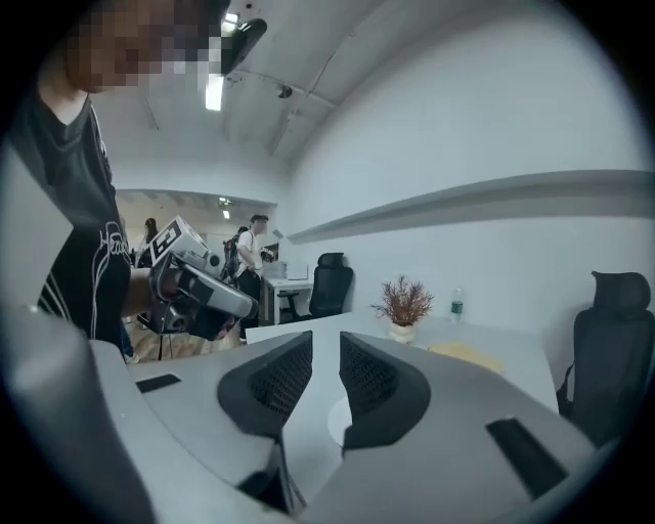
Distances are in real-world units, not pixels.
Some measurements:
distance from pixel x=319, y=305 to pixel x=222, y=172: 278.9 centimeters
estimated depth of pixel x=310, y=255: 224.6 centimeters
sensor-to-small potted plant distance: 54.1 centimeters
